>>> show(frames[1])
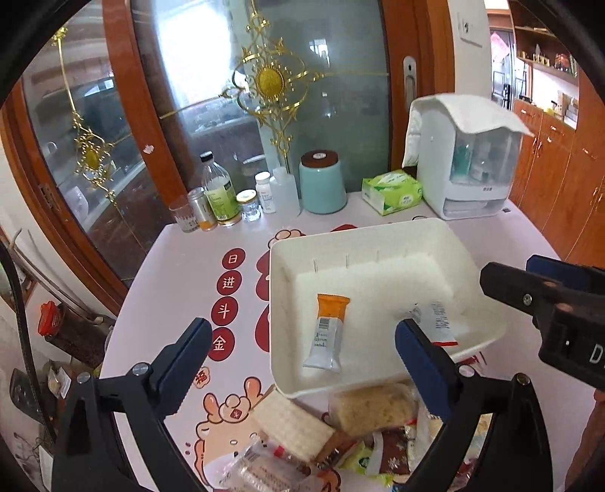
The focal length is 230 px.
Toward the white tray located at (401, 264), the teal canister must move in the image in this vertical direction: down.
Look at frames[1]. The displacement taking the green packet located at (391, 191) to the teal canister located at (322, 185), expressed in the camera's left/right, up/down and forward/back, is 0.163 meters left, 0.012 meters up and 0.012 meters forward.
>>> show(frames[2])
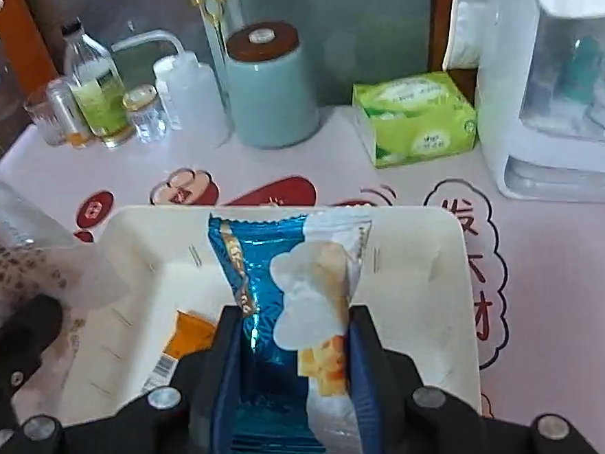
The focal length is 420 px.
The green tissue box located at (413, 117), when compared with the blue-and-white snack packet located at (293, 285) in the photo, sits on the right.
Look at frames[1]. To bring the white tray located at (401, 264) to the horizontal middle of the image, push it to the left.
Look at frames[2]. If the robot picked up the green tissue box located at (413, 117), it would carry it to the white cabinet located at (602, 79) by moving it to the right in the frame.
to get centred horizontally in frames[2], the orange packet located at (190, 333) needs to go right.
